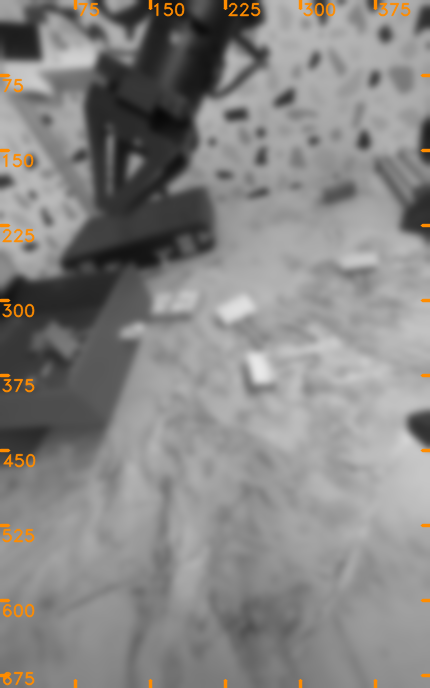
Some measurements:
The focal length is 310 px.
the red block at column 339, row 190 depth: 60.1 cm
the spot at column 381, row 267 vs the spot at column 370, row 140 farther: The spot at column 370, row 140
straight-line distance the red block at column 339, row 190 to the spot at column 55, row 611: 72.5 cm
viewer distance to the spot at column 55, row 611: 28.8 cm
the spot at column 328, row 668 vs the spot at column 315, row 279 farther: The spot at column 315, row 279
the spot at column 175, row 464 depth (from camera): 33.9 cm
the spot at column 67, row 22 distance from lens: 59.0 cm
